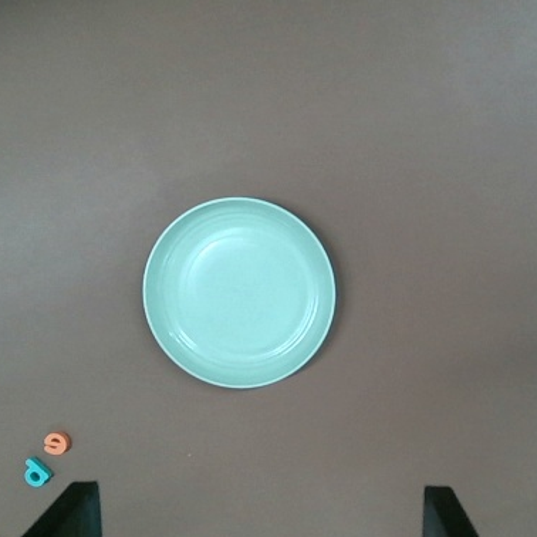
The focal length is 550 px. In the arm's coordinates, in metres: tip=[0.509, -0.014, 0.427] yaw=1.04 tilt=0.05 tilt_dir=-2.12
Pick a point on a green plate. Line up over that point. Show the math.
Green plate: at (239, 291)
Where the gripper would land: (308, 308)
Gap right in the image ≈ -0.074 m
Gap up in the image ≈ 0.017 m
Image right, in the arm's axes = (cos(yaw), sin(yaw)) = (cos(1.04), sin(1.04)) = (0.506, 0.862)
Image up, in the arm's axes = (-sin(yaw), cos(yaw)) = (-0.862, 0.506)
Move = gap right · image right + gap up · image up = -0.074 · (0.506, 0.862) + 0.017 · (-0.862, 0.506) = (-0.052, -0.055) m
New position = tip + move = (0.509, -0.014) + (-0.052, -0.055) = (0.457, -0.069) m
Distance to move = √((-0.052)² + (-0.055)²) = 0.076 m
Lined up before the move (within 0.02 m)? 0.076 ≥ 0.02, so no
